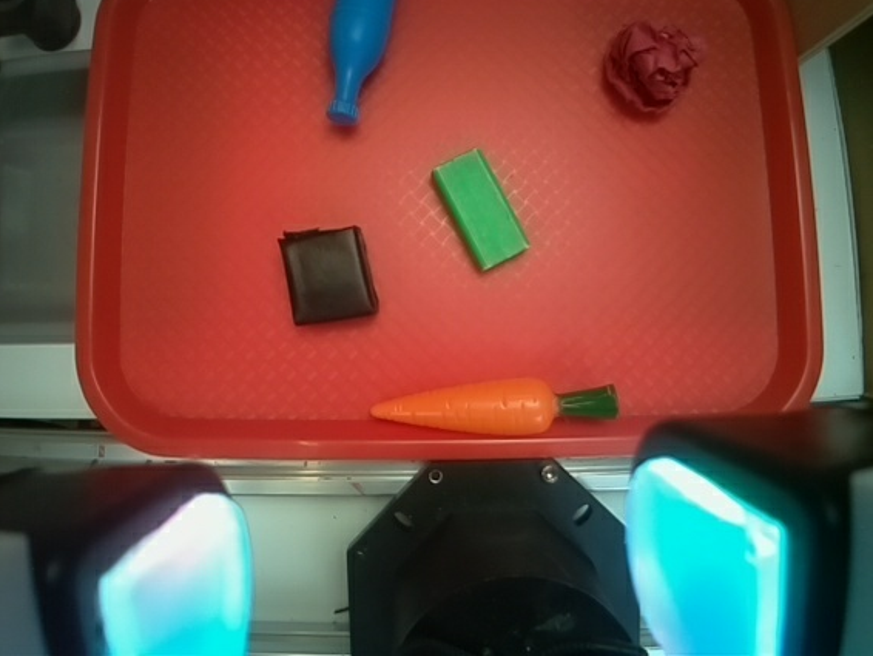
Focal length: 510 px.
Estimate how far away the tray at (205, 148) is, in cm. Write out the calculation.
Actual size ≈ 39.9 cm
Opposite edges: (84, 192), (810, 192)
Apparent size = 810 − 84 = 726 px
Distance = focal length × actual size / apparent size = 510 × 39.9 / 726 = 28.0 cm
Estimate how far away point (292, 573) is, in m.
0.27
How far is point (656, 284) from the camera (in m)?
0.28
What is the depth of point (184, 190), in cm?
27.5
